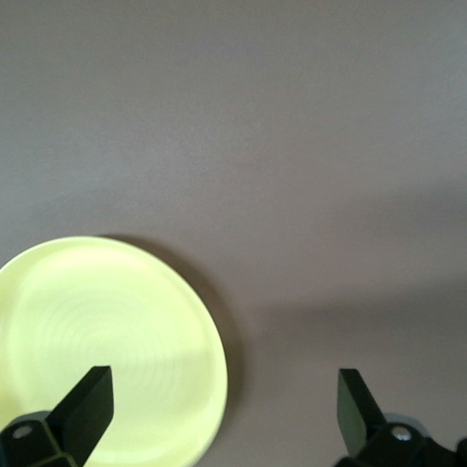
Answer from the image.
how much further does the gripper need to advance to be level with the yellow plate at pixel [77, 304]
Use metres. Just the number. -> 0.104
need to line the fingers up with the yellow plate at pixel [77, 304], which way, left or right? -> left
